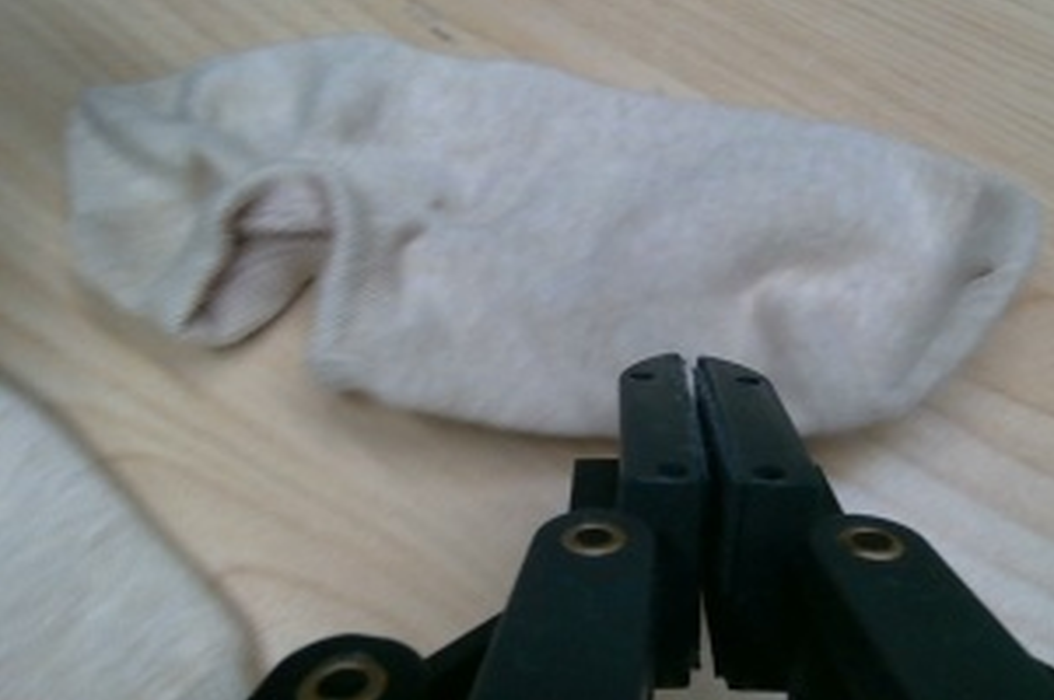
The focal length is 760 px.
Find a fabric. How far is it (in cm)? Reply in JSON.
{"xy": [548, 229], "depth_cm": 12.9}
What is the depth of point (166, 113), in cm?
15.0
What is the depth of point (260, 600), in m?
0.11
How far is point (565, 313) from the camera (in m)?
0.12
